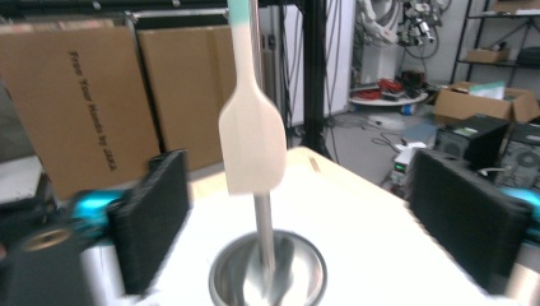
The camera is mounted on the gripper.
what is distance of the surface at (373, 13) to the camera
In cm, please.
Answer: Around 246.2 cm.
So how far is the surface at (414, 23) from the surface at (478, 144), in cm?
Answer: 178.4 cm
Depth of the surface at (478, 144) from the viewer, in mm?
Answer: The depth is 1383 mm.
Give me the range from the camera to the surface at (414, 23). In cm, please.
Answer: That's 265.2 cm.
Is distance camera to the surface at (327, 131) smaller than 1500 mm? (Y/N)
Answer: N.
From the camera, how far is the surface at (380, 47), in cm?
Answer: I'd say 271.9 cm.
